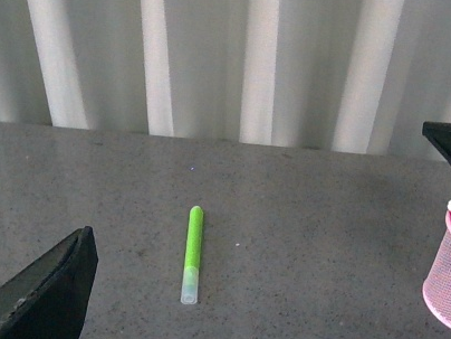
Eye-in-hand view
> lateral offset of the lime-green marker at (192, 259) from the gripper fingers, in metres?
Roughly 0.048 metres to the left.
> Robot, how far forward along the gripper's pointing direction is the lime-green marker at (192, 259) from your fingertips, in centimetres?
Looks like 27.1 centimetres.
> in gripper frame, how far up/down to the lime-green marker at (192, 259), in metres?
Move 0.259 metres down.
